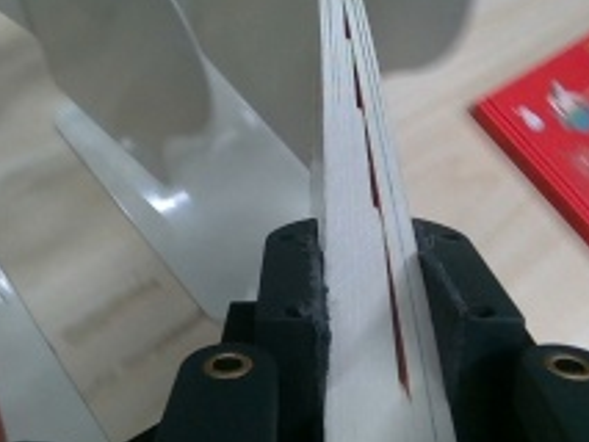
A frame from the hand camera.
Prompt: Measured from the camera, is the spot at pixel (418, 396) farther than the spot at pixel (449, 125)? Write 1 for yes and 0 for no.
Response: 0

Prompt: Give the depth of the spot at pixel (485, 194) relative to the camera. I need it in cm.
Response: 31.1

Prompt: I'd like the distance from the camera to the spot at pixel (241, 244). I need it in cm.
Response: 27.9

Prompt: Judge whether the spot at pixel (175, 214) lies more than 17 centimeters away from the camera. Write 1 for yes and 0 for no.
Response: 1

